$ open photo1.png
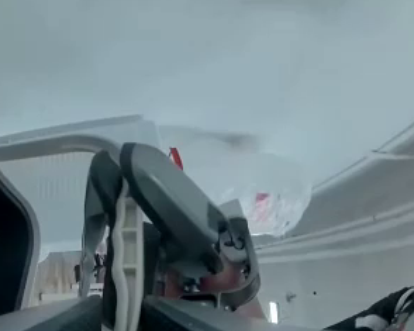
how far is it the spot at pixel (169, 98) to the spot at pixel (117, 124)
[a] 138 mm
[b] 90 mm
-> a
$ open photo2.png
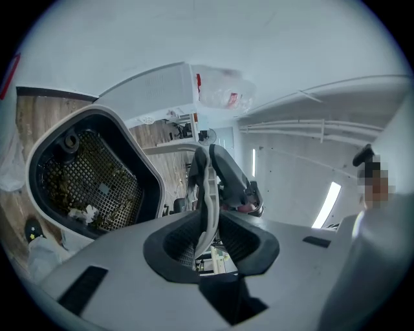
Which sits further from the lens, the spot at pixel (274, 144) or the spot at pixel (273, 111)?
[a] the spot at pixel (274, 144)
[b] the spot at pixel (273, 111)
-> a
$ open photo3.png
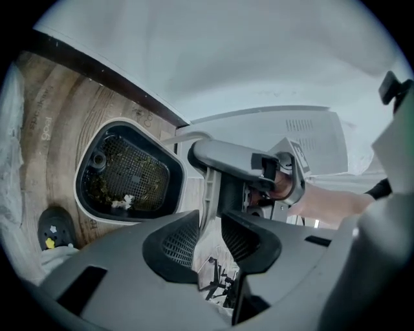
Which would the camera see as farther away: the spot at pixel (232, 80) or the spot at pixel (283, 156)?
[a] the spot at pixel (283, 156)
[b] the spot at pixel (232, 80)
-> b
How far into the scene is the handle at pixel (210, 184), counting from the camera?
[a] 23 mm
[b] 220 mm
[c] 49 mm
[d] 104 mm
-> d
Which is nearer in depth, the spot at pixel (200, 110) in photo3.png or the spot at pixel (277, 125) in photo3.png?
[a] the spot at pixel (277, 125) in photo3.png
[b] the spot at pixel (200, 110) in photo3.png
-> a
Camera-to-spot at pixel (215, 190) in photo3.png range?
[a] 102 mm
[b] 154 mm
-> a
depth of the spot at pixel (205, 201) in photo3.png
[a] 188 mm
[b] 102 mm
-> b
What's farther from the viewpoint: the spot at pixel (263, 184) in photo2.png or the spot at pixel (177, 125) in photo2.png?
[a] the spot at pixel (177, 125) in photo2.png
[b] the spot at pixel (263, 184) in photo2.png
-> b
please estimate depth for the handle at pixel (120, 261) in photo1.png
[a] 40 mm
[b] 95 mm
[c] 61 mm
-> b
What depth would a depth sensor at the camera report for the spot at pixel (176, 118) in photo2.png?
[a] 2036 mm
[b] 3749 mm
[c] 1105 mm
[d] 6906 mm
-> a
